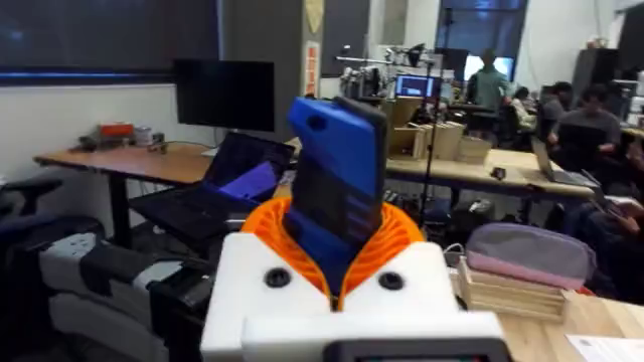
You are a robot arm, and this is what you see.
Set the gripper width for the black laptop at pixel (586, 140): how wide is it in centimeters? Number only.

24.8

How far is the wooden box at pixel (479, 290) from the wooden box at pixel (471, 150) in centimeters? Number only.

181.9

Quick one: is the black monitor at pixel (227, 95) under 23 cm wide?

No.

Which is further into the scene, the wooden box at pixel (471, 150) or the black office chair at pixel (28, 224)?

wooden box

